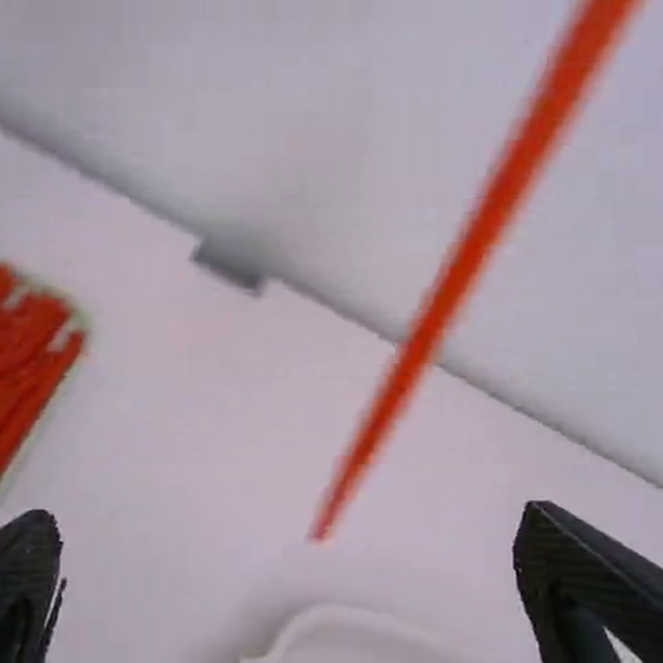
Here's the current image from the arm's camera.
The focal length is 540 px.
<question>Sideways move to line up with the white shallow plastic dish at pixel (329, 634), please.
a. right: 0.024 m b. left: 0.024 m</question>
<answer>a</answer>
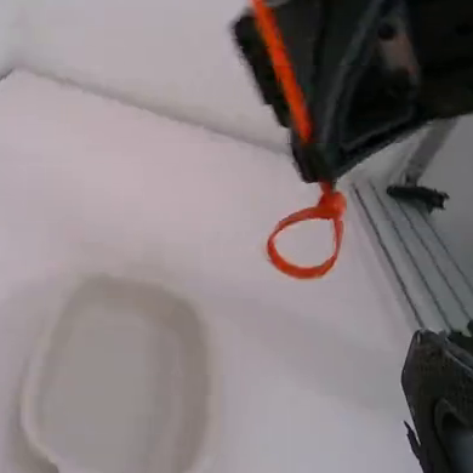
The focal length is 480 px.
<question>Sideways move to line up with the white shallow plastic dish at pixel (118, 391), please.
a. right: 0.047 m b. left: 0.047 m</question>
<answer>b</answer>
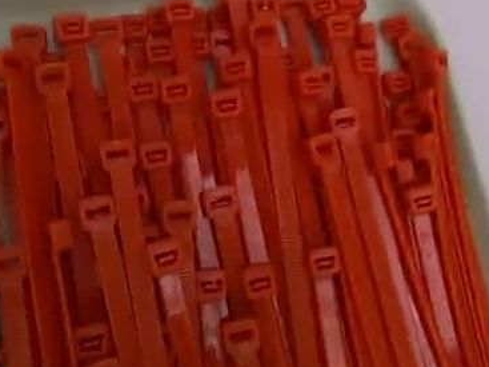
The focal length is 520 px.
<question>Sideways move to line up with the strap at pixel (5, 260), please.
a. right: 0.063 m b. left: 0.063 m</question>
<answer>b</answer>
